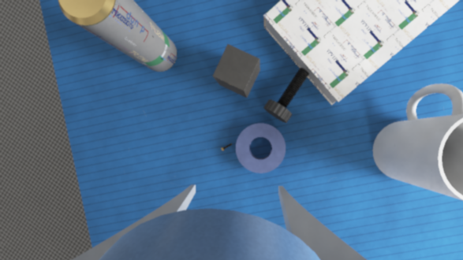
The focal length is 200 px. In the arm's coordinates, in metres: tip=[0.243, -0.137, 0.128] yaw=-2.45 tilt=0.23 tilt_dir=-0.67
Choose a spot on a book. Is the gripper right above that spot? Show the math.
Book: pixel (347, 36)
Going straight down, the gripper lands at: (251, 160)
Error right in the image ≈ 0.124 m
Error up in the image ≈ 0.167 m
Image right, in the arm's axes = (cos(yaw), sin(yaw)) = (cos(-2.45), sin(-2.45)) = (-0.770, -0.638)
Image up, in the arm's axes = (-sin(yaw), cos(yaw)) = (0.638, -0.770)
Move = error right × image right + error up × image up = 0.124 × (-0.770, -0.638) + 0.167 × (0.638, -0.770) = (0.011, -0.208) m
New position = tip + move = (0.243, -0.137) + (0.011, -0.208) = (0.254, -0.345) m
Length of the move = √(0.011² + (-0.208)²) = 0.208 m
Lined up (within 0.02 m)? 0.208 ≥ 0.02, so no
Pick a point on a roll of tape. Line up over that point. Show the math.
Roll of tape: pixel (265, 162)
Going straight down, the gripper lands at: (251, 160)
Error right in the image ≈ 0.019 m
Error up in the image ≈ -0.003 m
Image right, in the arm's axes = (cos(yaw), sin(yaw)) = (cos(-2.45), sin(-2.45)) = (-0.770, -0.638)
Image up, in the arm's axes = (-sin(yaw), cos(yaw)) = (0.638, -0.770)
Move = error right × image right + error up × image up = 0.019 × (-0.770, -0.638) + (-0.003) × (0.638, -0.770) = (-0.017, -0.010) m
New position = tip + move = (0.243, -0.137) + (-0.017, -0.010) = (0.226, -0.147) m
Length of the move = √((-0.017)² + (-0.010)²) = 0.01972 m
Lined up already (within 0.02 m)? 0.01972 < 0.02, so yes
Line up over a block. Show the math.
Block: pixel (237, 70)
Going straight down, the gripper lands at: (251, 160)
Error right in the image ≈ -0.017 m
Error up in the image ≈ 0.117 m
Image right, in the arm's axes = (cos(yaw), sin(yaw)) = (cos(-2.45), sin(-2.45)) = (-0.770, -0.638)
Image up, in the arm's axes = (-sin(yaw), cos(yaw)) = (0.638, -0.770)
Move = error right × image right + error up × image up = -0.017 × (-0.770, -0.638) + 0.117 × (0.638, -0.770) = (0.088, -0.079) m
New position = tip + move = (0.243, -0.137) + (0.088, -0.079) = (0.331, -0.216) m
Length of the move = √(0.088² + (-0.079)²) = 0.118 m
Lined up already (within 0.02 m)? 0.118 ≥ 0.02, so no
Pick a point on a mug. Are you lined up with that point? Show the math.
Mug: pixel (462, 150)
Going straight down, the gripper lands at: (251, 160)
Error right in the image ≈ 0.257 m
Error up in the image ≈ 0.021 m
Image right, in the arm's axes = (cos(yaw), sin(yaw)) = (cos(-2.45), sin(-2.45)) = (-0.770, -0.638)
Image up, in the arm's axes = (-sin(yaw), cos(yaw)) = (0.638, -0.770)
Move = error right × image right + error up × image up = 0.257 × (-0.770, -0.638) + 0.021 × (0.638, -0.770) = (-0.184, -0.180) m
New position = tip + move = (0.243, -0.137) + (-0.184, -0.180) = (0.059, -0.317) m
Length of the move = √((-0.184)² + (-0.180)²) = 0.257 m
Lined up (within 0.02 m)? 0.257 ≥ 0.02, so no
